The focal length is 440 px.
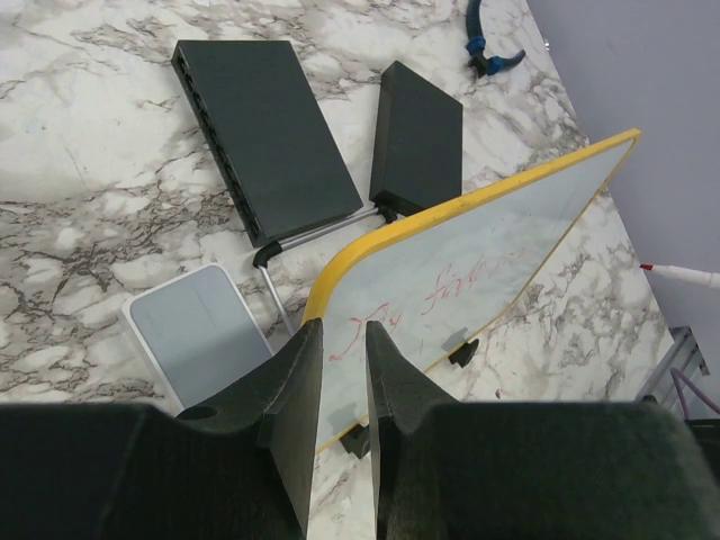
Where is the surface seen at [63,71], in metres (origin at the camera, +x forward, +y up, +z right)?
(0.288, 0.135, -0.199)

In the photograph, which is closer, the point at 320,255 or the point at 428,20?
the point at 320,255

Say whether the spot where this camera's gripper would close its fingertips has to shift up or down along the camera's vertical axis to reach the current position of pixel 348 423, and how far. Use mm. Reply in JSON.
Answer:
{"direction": "down", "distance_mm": 83}

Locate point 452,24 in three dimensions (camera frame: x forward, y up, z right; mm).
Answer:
(581, 334, 118)

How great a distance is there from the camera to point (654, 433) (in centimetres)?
3.2

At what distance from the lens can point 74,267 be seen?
10.43 inches

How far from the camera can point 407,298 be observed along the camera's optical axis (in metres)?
0.209

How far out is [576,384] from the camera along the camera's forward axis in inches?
21.15

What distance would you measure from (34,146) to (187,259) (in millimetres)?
112

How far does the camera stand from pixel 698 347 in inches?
29.77

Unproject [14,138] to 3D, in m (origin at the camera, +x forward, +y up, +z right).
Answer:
(0.263, 0.083, -0.211)

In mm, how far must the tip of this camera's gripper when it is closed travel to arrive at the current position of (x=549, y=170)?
144

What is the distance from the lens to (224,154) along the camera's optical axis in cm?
32.1

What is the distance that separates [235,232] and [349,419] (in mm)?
159

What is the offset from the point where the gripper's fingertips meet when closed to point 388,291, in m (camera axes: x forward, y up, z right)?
(0.036, 0.012, 0.017)

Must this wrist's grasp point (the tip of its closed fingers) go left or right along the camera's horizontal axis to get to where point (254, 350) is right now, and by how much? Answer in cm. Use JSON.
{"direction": "left", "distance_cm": 6.6}

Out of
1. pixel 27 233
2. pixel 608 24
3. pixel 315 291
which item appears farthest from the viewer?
pixel 608 24

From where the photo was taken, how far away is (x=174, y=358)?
0.264 metres

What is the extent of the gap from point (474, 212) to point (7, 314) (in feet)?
0.836

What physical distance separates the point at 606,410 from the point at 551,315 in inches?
21.80

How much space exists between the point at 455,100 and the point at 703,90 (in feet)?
1.386

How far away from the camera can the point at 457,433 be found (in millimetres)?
33

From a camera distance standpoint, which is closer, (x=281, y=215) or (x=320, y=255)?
(x=281, y=215)

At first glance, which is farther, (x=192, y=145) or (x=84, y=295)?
(x=192, y=145)

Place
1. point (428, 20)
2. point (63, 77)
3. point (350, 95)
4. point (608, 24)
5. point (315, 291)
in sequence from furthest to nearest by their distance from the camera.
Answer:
point (608, 24) → point (428, 20) → point (350, 95) → point (63, 77) → point (315, 291)

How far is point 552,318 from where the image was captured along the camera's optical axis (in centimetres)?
54.2

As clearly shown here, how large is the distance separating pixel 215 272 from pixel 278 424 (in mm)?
232
